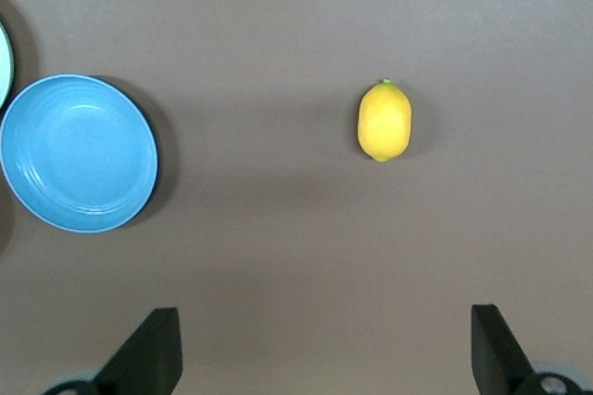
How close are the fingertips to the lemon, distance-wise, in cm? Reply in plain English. Distance from the fingertips to the lemon: 37.2 cm.
